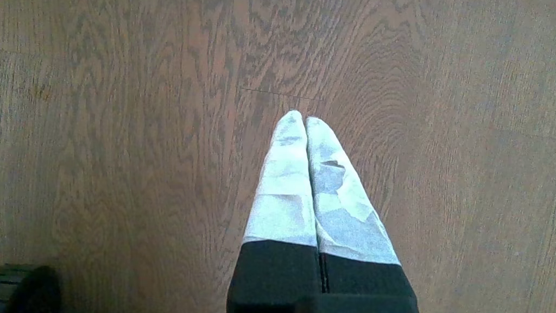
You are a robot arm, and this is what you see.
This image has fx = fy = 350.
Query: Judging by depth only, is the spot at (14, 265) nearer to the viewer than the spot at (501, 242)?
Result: Yes.
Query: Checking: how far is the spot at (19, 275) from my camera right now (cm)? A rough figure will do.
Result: Roughly 47cm.
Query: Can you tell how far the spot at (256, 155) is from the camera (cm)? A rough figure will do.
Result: Roughly 55cm.
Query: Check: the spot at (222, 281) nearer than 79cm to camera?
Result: Yes.
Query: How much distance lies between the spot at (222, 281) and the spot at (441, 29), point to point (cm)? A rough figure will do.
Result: Roughly 53cm.
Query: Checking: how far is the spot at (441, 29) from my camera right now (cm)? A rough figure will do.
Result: Roughly 52cm.
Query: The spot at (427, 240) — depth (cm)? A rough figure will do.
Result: Roughly 60cm.
